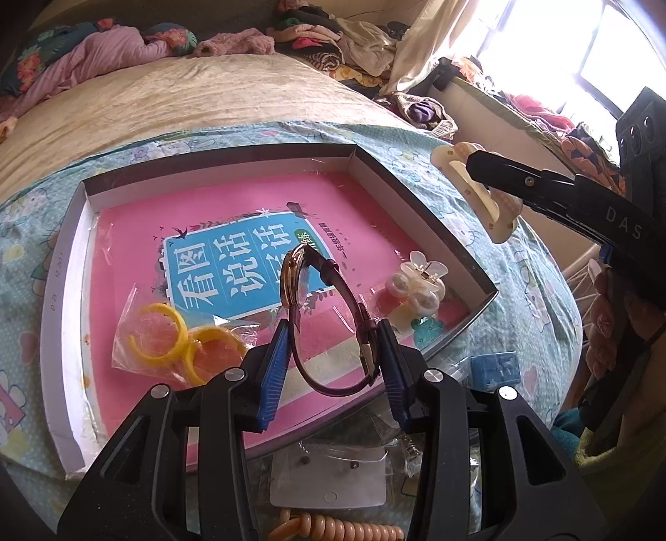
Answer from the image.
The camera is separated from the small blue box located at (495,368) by 16 cm.
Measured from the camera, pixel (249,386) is 7 cm away.
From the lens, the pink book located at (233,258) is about 17 cm away.
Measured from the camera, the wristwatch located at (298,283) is 12 cm away.
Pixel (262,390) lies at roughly 7 cm from the camera.
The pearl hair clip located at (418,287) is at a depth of 18 cm.
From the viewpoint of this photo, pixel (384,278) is 20 cm away.
